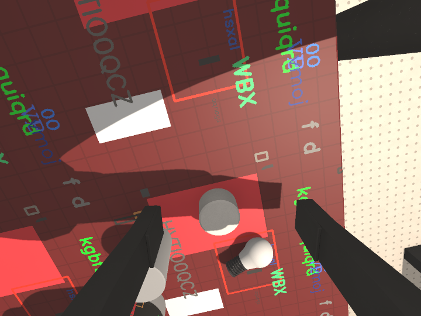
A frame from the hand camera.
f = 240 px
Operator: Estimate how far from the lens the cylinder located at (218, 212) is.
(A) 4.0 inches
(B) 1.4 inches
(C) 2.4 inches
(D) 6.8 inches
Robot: (D)
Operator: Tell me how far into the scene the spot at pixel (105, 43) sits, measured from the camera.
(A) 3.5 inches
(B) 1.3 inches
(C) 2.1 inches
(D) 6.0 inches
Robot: (D)
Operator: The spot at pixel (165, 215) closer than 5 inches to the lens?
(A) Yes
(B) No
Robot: (B)
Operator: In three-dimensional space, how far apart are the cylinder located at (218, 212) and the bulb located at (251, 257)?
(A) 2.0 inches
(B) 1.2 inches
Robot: (A)
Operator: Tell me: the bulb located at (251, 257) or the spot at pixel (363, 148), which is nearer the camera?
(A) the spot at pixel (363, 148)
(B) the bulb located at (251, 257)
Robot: (B)
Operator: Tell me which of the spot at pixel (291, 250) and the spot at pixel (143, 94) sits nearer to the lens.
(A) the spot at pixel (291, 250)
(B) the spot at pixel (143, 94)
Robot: (B)
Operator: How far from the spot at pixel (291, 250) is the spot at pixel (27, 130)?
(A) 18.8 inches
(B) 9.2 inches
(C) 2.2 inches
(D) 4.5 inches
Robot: (B)
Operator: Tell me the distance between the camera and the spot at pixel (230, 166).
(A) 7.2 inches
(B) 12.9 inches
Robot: (A)
